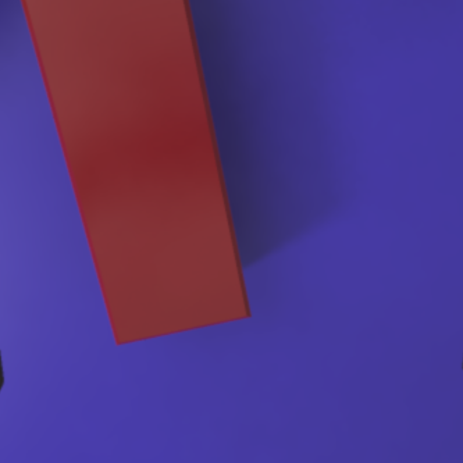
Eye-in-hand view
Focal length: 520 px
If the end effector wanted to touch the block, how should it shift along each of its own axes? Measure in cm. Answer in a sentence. The fingertips will meet the block after a gripper-frame move of 1.8 centimetres left, 3.2 centimetres up and 4.5 centimetres forward.
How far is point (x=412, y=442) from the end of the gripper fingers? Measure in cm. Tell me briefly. Point (x=412, y=442) sits 13.2 centimetres from the gripper's fingertips.
